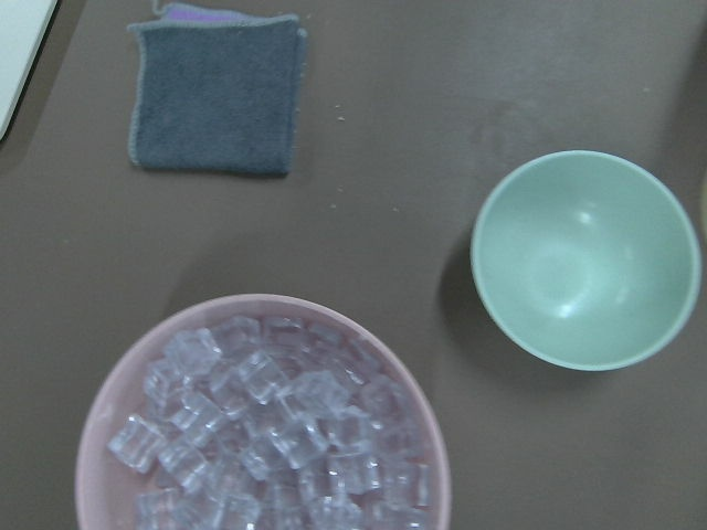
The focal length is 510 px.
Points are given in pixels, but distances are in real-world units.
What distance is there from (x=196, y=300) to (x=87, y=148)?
151 mm

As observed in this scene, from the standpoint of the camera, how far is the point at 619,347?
317 millimetres

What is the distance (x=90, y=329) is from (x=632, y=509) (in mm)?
406

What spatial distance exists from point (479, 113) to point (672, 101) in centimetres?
14.1

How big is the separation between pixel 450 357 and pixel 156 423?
19.9 centimetres

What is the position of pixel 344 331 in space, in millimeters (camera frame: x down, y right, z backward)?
(38, -6, -285)

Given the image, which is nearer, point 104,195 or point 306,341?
point 306,341

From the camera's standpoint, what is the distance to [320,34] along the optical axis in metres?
0.401

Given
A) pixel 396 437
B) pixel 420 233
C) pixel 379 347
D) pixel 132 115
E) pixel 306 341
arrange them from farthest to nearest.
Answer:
1. pixel 132 115
2. pixel 420 233
3. pixel 306 341
4. pixel 396 437
5. pixel 379 347

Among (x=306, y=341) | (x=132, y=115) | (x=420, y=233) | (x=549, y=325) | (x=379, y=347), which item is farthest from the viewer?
(x=132, y=115)

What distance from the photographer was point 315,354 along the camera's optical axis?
1.011 ft

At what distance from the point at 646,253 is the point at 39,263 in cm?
43.8

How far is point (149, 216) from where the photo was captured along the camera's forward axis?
392mm

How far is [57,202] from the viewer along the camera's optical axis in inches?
15.68

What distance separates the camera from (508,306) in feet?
1.119

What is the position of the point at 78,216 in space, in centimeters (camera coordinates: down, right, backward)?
(-3.6, -21.4, -39.6)

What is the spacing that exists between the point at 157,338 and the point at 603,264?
0.961 ft

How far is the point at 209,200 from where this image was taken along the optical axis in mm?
391

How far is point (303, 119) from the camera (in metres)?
0.394

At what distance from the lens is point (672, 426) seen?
1.146ft

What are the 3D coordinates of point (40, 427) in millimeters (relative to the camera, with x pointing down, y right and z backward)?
(122, -233, -377)

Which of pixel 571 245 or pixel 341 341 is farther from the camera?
pixel 571 245
